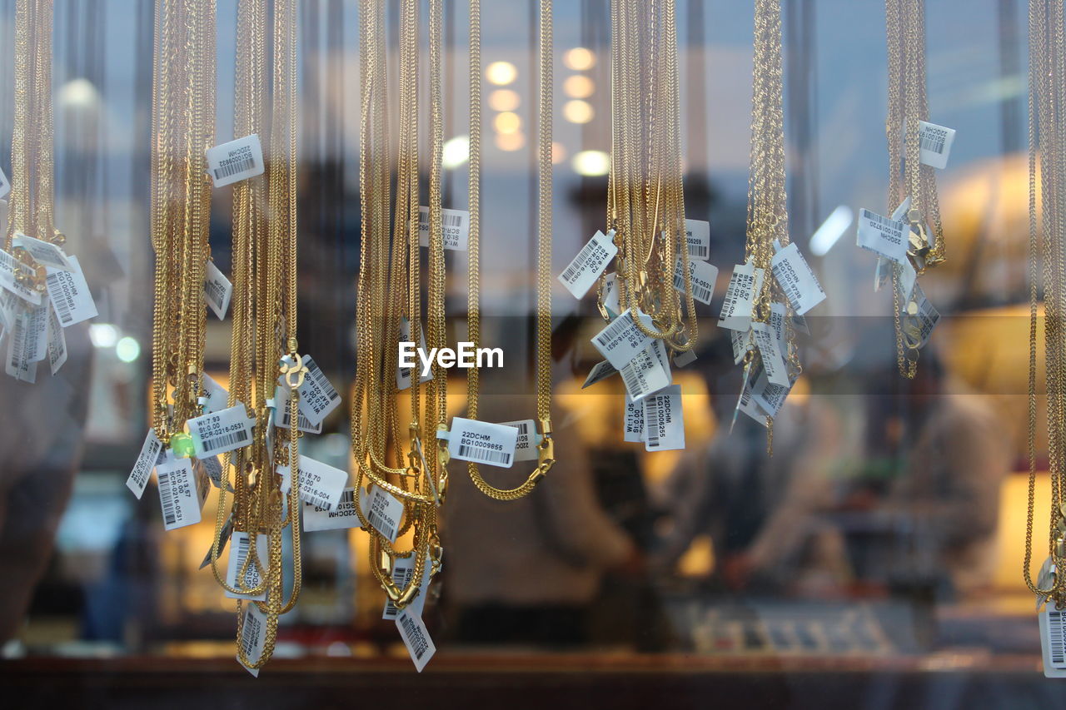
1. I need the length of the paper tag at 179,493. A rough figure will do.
The overall length of the paper tag at 179,493 works out to 2cm.
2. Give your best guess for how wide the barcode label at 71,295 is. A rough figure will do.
The barcode label at 71,295 has a width of 1cm.
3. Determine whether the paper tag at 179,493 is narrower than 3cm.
yes
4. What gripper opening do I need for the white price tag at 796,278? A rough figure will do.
Width-wise, the white price tag at 796,278 comes in at 1cm.
